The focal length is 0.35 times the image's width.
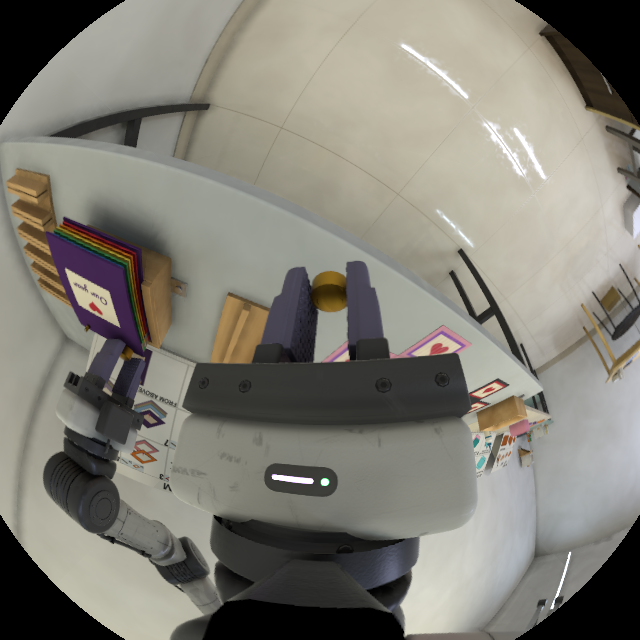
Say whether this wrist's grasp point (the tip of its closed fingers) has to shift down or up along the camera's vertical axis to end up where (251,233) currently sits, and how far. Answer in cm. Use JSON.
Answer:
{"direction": "up", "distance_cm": 5.5}

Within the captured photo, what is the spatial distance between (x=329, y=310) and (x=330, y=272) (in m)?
0.022

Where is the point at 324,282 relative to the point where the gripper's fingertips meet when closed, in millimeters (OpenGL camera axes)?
(-4, 2, 13)

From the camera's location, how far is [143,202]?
0.141 meters

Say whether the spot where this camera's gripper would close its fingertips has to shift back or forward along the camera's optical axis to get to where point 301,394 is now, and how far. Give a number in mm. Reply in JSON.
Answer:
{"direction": "back", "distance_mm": 66}

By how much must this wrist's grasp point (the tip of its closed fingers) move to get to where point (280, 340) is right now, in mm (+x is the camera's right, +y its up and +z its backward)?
(-22, -26, 44)

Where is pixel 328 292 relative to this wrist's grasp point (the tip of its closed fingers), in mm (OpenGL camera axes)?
(-2, -3, 13)

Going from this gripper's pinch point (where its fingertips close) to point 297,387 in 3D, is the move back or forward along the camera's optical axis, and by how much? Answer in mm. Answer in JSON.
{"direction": "back", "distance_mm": 65}

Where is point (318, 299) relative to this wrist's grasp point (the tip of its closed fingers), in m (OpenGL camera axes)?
(-0.007, -0.007, 0.009)

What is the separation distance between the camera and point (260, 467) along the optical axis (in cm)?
5.0

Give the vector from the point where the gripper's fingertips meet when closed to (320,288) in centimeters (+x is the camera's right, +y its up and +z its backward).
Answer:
(-0.6, -0.1, 1.3)

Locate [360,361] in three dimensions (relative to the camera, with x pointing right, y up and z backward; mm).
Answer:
(12, -13, -67)

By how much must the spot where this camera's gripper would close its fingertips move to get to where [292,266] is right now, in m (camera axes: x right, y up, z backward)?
(-0.031, 0.031, -0.068)

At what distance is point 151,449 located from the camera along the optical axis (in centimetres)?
29.7

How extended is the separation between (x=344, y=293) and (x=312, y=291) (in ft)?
0.056

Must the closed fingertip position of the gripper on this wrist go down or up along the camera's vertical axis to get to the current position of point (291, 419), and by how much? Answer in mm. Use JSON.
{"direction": "down", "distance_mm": 46}

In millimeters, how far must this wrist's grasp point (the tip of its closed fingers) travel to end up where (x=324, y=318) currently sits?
122

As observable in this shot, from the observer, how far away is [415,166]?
716 mm

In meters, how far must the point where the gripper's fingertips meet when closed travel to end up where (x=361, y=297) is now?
0.039

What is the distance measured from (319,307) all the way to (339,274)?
22 millimetres
